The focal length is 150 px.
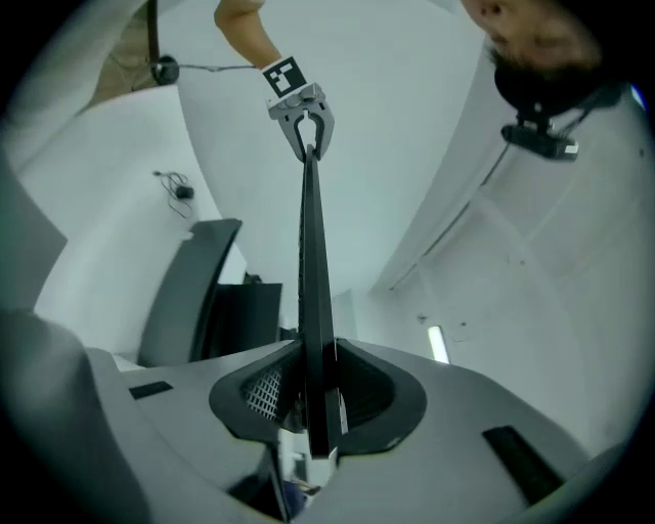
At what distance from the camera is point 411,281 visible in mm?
3052

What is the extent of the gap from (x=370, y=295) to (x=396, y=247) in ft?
5.26

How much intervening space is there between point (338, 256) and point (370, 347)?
7.200ft

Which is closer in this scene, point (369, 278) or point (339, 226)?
point (339, 226)

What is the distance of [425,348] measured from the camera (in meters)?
2.36

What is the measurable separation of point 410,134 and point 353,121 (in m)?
0.49

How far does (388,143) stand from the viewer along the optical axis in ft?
3.38

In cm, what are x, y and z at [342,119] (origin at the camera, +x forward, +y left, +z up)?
(88.5, -12.0, 104.0)

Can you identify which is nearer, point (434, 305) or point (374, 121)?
point (374, 121)

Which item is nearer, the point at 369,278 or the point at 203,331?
the point at 203,331

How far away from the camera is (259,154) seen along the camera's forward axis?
1.04 metres

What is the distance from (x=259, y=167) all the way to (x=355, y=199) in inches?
37.20

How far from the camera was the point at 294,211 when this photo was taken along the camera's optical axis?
5.115ft

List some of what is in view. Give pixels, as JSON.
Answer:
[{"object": "keyboard", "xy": [314, 288]}]

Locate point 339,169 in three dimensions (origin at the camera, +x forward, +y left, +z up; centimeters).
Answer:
(122.1, -11.6, 80.5)

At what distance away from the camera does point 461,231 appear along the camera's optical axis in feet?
6.55

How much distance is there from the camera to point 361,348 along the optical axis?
0.09m

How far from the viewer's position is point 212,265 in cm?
45.8
